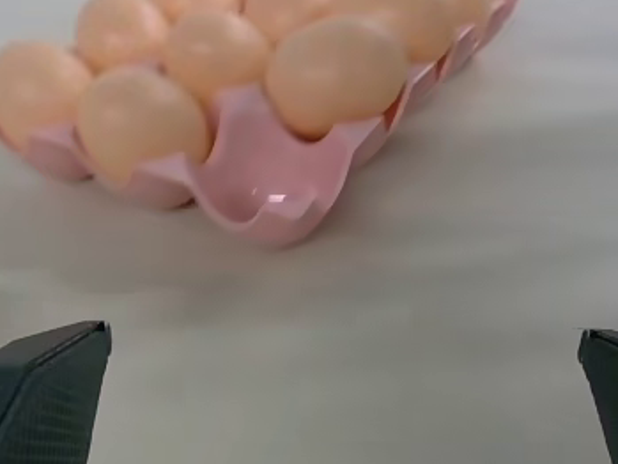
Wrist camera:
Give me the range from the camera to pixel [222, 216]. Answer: The camera is 20.2 cm from pixel [222, 216].
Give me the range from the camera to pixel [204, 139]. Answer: The camera is 21.8 cm from pixel [204, 139].
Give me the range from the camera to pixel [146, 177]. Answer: The camera is 21.6 cm from pixel [146, 177].
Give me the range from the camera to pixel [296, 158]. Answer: The camera is 21.4 cm from pixel [296, 158].
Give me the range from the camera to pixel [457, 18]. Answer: The camera is 26.9 cm from pixel [457, 18].
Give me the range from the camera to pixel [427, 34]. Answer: The camera is 25.2 cm from pixel [427, 34].
